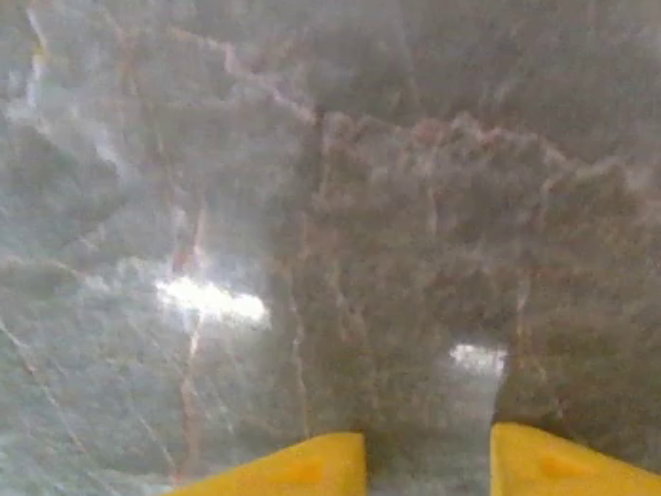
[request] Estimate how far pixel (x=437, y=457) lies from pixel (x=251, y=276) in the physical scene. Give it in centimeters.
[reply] 3.3 cm
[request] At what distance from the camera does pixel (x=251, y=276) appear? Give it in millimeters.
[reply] 87 mm
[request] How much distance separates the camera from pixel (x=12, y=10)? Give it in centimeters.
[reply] 7.9 cm
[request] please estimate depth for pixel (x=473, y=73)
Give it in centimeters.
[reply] 7.0 cm
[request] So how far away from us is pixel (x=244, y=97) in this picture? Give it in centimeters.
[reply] 7.7 cm
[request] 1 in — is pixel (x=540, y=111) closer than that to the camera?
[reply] No
